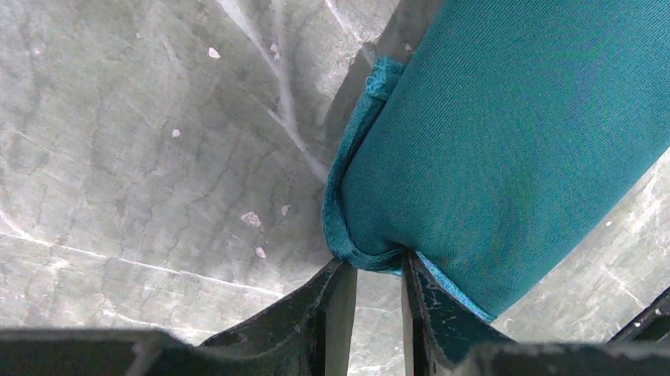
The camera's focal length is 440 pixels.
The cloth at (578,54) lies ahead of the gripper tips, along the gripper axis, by 2.2 centimeters.
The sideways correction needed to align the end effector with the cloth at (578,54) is 5.4 centimeters right.
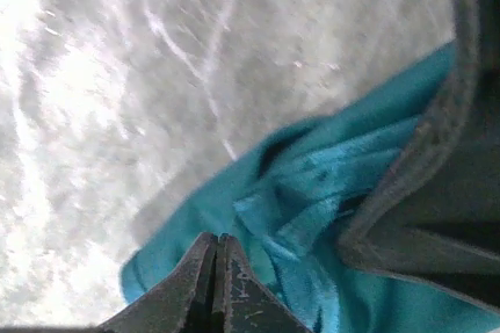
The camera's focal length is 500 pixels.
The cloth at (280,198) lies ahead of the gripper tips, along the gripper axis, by 1.6 centimeters.
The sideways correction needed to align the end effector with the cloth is 1.9 centimeters right.
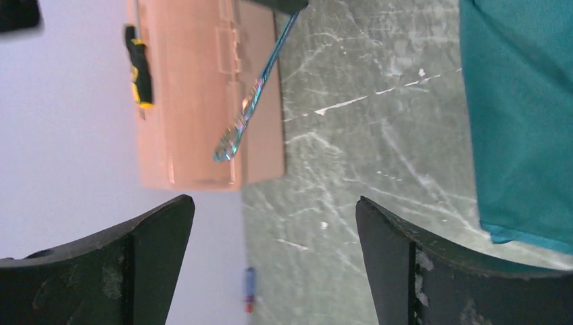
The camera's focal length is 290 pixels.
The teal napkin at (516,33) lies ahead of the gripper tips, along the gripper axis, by 15.2 centimeters.
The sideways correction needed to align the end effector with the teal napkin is 19.3 centimeters right.
